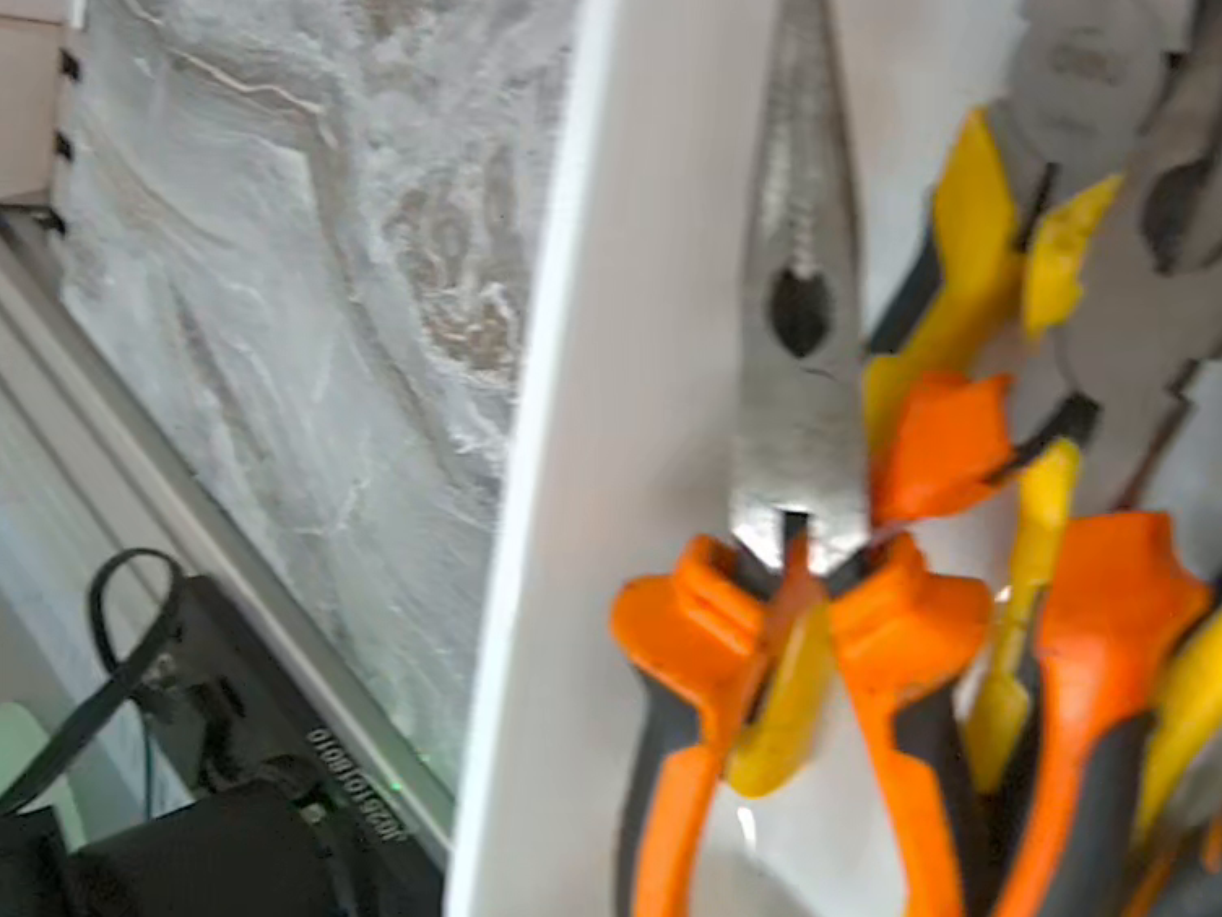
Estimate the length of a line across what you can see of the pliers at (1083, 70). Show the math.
Actual size ~ 2.0 cm
Edges: (1018, 39), (1157, 106)
Size in pixels = sqrt((1157 - 1018)**2 + (106 - 39)**2) = 154 px
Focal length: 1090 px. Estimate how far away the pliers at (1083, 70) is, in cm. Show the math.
Depth = focal length * actual size / size in pixels = 1090 * 2.0 / 154 = 14.2 cm
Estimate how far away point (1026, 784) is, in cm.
15.3
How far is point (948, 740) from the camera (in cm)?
15.3
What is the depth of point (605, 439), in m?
0.16
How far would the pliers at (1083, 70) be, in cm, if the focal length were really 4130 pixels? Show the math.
Depth = focal length * actual size / size in pixels = 4130 * 2.0 / 154 = 53.6 cm
